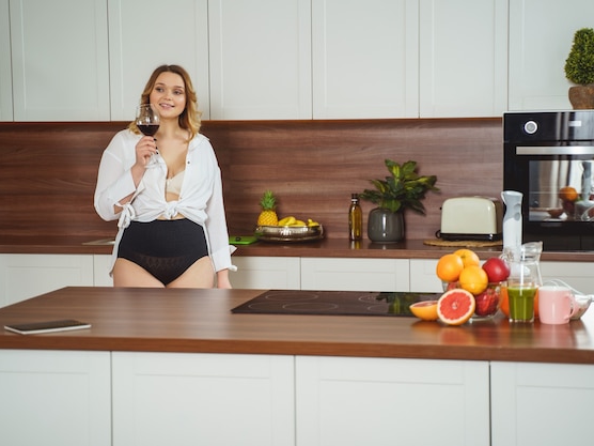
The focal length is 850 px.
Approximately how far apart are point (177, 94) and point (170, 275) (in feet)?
2.54

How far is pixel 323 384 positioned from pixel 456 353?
1.04ft

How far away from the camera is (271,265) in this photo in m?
4.03

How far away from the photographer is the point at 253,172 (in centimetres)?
470

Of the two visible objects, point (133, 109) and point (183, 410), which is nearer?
point (183, 410)

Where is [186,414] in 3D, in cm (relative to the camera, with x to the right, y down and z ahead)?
(-26, 45, 202)

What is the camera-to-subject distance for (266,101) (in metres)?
4.20

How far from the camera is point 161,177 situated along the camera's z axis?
11.4ft

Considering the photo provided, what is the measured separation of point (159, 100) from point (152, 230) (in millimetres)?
569

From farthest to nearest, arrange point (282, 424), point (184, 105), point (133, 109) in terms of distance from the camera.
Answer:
point (133, 109)
point (184, 105)
point (282, 424)

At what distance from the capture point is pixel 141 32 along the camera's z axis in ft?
14.0

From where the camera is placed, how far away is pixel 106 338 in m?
2.00

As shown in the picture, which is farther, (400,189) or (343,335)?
(400,189)

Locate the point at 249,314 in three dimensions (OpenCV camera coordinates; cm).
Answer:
(-13, 24, 226)

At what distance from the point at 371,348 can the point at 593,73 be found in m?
2.45

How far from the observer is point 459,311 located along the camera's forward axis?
81.2 inches

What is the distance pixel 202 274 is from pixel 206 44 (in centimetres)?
132

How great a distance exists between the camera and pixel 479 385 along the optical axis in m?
1.89

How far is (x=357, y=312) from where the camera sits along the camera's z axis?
2.27 m

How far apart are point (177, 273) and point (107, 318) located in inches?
48.4

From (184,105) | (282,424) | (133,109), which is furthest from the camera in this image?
(133,109)

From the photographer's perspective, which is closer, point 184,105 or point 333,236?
point 184,105

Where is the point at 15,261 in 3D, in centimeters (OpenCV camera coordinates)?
(-139, 19, 421)
